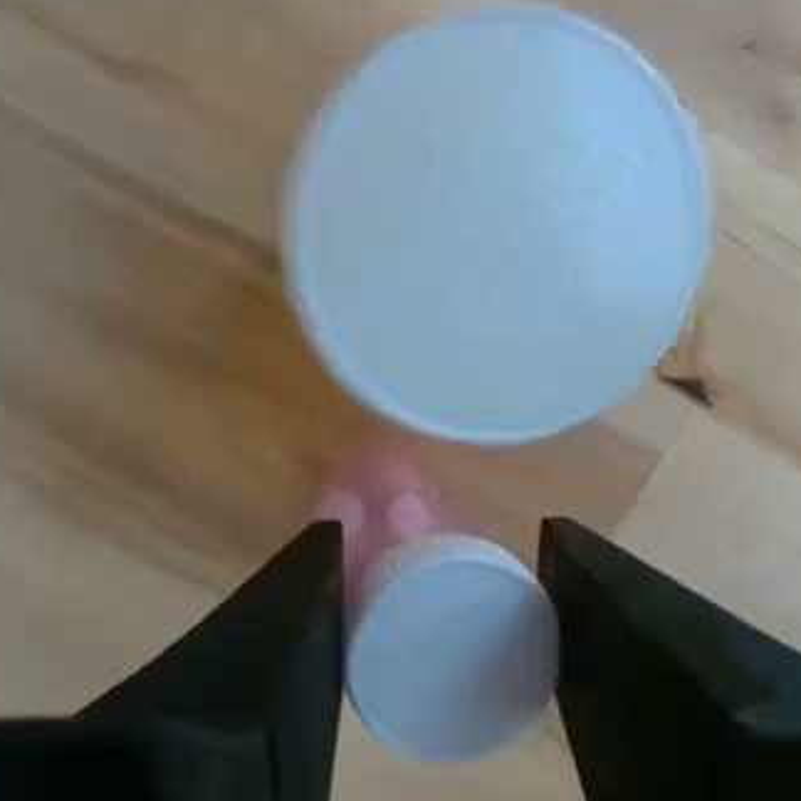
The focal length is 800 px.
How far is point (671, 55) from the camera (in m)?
0.145
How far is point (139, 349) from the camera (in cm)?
14.8
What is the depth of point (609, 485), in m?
0.161
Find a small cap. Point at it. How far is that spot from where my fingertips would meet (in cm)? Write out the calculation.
Where the fingertips would meet: pixel (456, 553), depth: about 10.9 cm
Small cap: pixel (451, 653), depth: about 9.0 cm
Forward = object depth - fingertip depth = 9.0 - 10.9 = -1.9 cm
Right of the fingertips: about -0.2 cm
Down from the fingertips: about 0.8 cm
Distance = sqrt(forward^2 + right^2 + down^2) = sqrt((-1.9)^2 + (-0.2)^2 + 0.8^2) = 2.1 cm
